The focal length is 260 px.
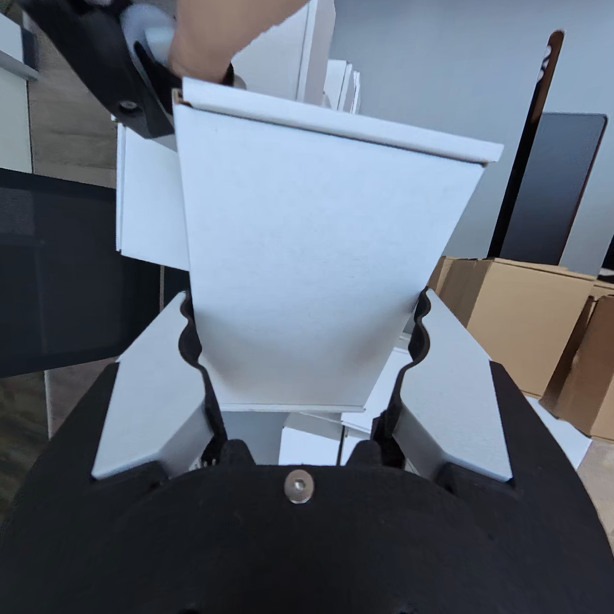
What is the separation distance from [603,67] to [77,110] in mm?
2207

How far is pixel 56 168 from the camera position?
5.177 feet

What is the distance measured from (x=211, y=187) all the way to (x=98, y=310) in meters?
0.811

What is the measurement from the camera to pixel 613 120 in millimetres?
415

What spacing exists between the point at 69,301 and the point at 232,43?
79.4 centimetres

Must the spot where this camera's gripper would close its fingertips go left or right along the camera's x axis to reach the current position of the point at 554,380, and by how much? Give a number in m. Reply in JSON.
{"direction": "right", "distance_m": 0.320}

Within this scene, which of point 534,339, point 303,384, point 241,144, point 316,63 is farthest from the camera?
point 534,339

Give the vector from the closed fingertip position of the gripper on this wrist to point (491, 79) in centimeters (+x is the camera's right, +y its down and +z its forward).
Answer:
(31.6, -37.5, 28.8)

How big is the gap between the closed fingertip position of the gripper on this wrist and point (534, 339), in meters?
0.319

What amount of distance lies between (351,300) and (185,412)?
8.0cm

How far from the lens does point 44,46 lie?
1.452m

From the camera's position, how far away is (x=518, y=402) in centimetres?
7.0

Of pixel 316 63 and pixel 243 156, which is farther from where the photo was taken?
pixel 316 63

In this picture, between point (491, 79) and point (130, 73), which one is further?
point (491, 79)

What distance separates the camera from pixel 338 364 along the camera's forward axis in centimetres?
14.4

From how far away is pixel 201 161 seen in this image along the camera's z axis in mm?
85

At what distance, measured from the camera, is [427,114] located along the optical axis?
0.471 m

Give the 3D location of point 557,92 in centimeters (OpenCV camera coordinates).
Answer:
(41.3, -35.3, 42.4)

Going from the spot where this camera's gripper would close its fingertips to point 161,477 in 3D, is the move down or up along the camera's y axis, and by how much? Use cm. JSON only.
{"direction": "down", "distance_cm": 5.3}

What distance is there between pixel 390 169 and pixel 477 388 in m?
0.076

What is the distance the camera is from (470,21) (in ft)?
1.423

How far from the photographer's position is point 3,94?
1.442m

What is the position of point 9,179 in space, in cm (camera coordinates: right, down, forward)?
(-59.9, -25.7, 51.9)

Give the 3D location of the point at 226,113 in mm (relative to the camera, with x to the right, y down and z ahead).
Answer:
(-25, -59, 79)

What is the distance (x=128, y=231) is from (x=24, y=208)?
56.6 cm

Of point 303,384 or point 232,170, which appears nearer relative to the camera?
point 232,170

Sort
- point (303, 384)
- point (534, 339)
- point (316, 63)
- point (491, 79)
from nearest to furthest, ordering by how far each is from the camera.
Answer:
point (303, 384) < point (316, 63) < point (534, 339) < point (491, 79)
